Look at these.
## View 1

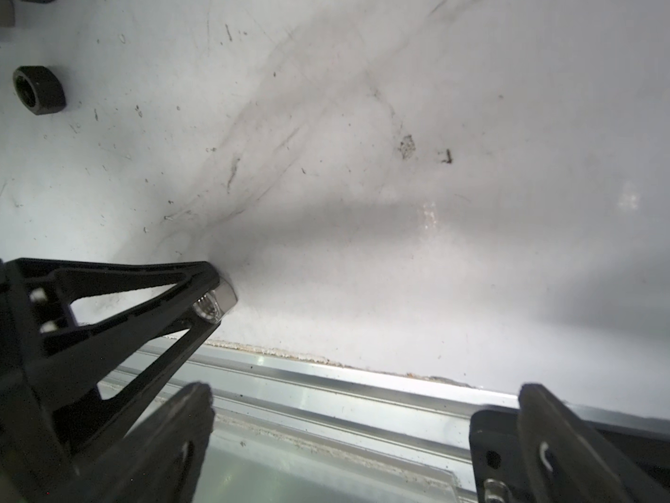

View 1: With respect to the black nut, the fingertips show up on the right side of the frame.
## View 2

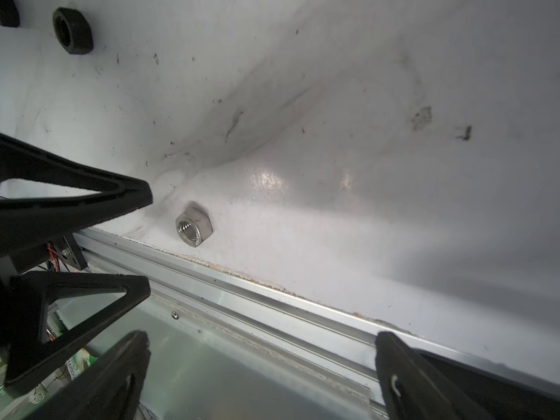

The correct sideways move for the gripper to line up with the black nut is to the left.
